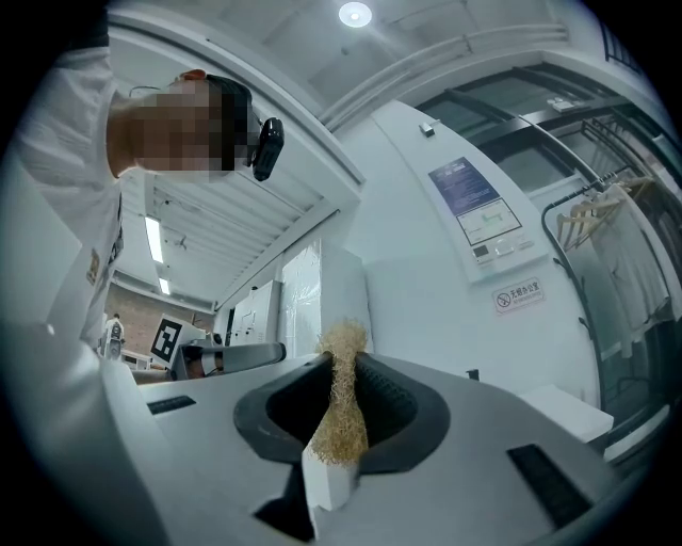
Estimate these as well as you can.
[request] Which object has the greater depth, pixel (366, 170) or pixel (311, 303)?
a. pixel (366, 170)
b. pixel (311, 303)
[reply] a. pixel (366, 170)
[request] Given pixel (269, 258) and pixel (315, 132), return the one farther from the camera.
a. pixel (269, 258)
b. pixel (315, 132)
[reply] a. pixel (269, 258)
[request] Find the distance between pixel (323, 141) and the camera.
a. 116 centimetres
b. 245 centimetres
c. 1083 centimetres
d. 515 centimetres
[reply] a. 116 centimetres
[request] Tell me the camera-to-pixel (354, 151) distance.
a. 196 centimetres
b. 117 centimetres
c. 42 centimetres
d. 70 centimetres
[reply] a. 196 centimetres
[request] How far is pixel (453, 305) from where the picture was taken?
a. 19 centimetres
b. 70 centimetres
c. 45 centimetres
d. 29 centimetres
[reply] b. 70 centimetres
